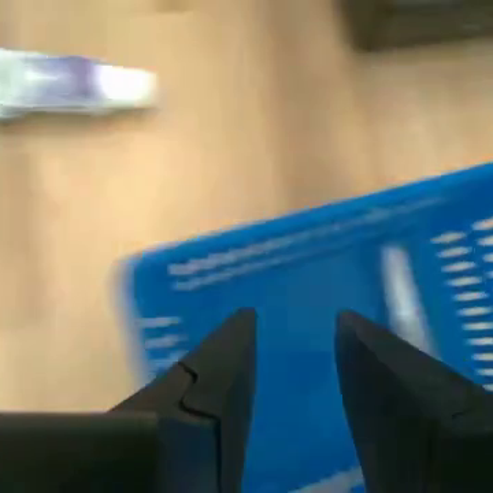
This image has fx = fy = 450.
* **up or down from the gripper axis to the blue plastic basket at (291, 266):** down
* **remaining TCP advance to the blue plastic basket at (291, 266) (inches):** 3.5
